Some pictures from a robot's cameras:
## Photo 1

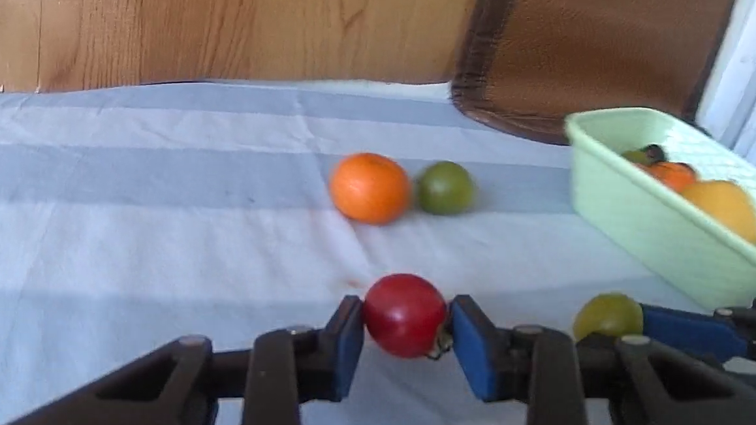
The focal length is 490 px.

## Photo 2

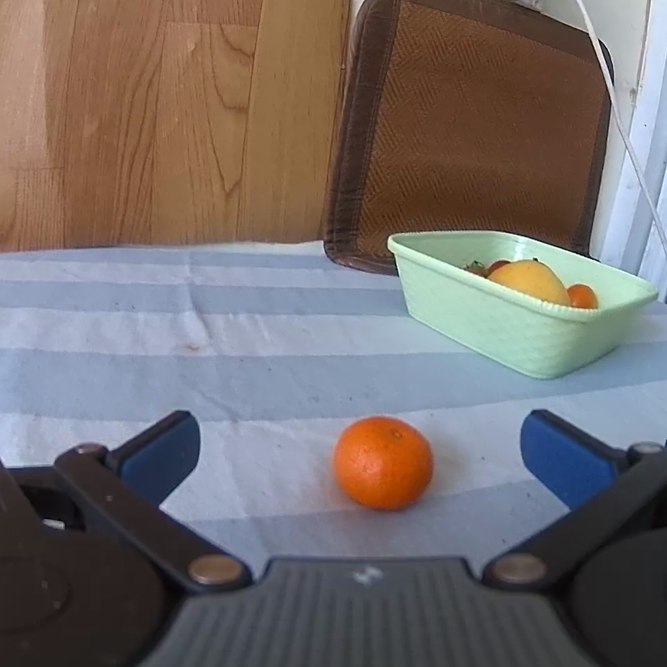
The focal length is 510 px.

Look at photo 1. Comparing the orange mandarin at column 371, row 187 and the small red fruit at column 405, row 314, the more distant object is the orange mandarin.
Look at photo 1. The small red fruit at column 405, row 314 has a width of 25 mm.
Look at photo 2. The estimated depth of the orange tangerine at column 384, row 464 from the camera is 177 mm.
